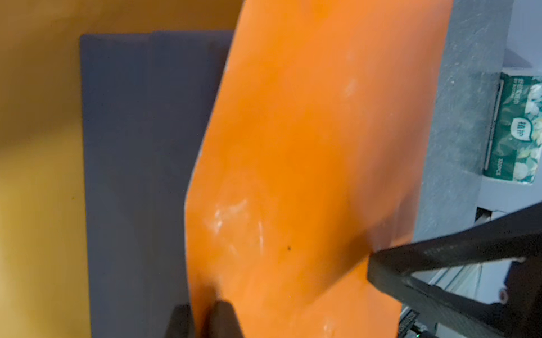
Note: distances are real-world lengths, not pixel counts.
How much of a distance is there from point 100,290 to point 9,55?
0.09m

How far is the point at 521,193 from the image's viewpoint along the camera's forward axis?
688mm

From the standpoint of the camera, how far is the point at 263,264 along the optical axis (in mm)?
112

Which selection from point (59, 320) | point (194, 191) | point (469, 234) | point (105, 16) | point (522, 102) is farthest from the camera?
point (522, 102)

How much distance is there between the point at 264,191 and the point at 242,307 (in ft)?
0.10

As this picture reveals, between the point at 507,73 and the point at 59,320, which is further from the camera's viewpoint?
the point at 507,73

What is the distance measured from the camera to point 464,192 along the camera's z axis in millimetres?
572

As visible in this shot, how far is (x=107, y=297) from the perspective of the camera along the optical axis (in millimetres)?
143

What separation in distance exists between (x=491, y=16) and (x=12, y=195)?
0.53 meters

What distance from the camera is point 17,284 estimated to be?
131mm

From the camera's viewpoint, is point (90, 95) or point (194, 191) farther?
point (90, 95)

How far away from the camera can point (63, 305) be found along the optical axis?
0.15 meters

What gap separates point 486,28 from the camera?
485 millimetres

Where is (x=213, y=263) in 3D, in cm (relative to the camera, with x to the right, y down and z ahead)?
(-1.5, 2.1, 9.5)

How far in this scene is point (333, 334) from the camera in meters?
0.16

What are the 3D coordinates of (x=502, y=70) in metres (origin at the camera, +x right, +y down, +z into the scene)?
(0.311, -0.133, 0.587)

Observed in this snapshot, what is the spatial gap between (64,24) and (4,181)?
0.06m
